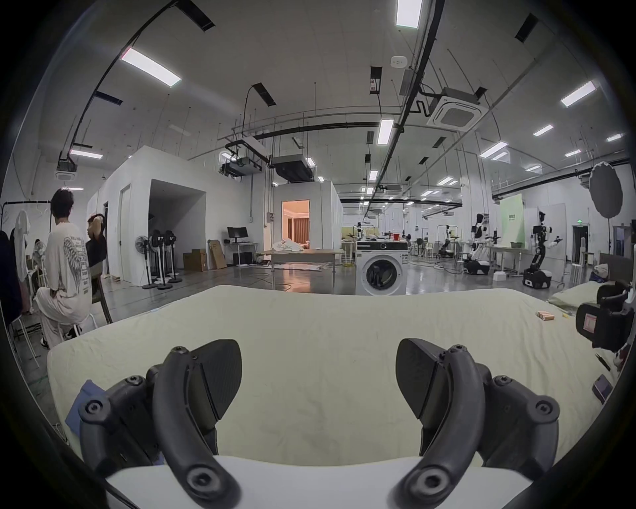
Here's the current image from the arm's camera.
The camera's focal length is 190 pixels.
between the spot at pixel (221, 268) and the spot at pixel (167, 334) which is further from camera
the spot at pixel (221, 268)

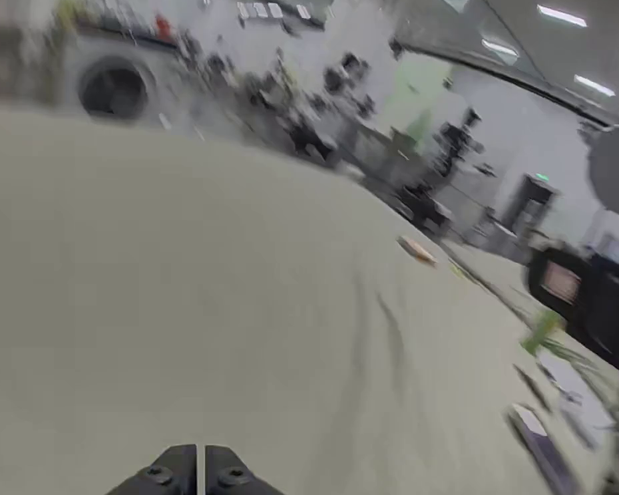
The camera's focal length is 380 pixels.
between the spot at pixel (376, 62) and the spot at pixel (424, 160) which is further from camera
the spot at pixel (376, 62)

